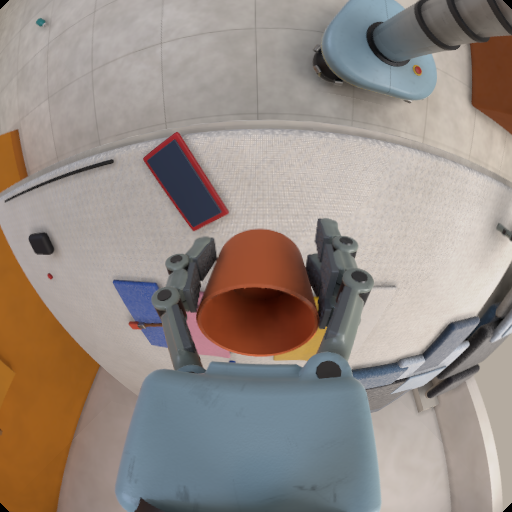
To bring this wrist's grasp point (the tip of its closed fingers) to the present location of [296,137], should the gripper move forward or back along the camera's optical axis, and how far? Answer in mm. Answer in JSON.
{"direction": "forward", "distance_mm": 131}

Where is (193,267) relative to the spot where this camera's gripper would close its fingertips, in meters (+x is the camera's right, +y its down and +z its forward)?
(-0.039, 0.010, -0.029)

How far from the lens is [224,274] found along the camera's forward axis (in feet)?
0.369

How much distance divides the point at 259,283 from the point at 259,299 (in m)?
0.083

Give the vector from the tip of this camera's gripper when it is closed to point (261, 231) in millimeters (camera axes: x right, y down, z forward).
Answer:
(0, -13, -2)

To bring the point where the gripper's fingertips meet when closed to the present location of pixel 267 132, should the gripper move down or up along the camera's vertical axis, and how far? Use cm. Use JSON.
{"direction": "up", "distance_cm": 17.7}

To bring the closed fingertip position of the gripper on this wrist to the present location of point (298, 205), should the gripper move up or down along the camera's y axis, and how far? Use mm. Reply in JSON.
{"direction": "up", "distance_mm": 79}

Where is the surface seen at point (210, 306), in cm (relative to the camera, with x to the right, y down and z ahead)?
(-3.0, 3.4, 13.8)

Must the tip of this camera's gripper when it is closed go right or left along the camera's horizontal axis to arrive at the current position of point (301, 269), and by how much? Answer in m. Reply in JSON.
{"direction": "right", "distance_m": 0.023}

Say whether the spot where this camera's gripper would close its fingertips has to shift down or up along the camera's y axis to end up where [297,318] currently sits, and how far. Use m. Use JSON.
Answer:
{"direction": "down", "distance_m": 0.048}

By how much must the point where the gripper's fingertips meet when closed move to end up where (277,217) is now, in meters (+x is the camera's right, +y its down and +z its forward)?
(0.032, -0.061, 0.210)

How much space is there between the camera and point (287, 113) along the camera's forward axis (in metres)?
0.818

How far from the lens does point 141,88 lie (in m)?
0.725

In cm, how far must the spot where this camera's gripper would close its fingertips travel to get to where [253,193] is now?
21.0

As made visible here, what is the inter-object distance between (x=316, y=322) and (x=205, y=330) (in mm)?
68

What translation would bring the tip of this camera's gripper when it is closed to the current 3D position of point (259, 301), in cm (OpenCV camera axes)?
(-0.1, 4.2, 3.1)

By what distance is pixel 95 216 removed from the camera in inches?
14.29

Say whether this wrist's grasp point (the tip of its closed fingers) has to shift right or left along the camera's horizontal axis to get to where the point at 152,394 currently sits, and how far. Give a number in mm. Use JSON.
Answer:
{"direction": "left", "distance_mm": 32}

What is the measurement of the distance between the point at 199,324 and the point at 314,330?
0.224ft

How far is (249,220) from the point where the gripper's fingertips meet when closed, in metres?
0.223
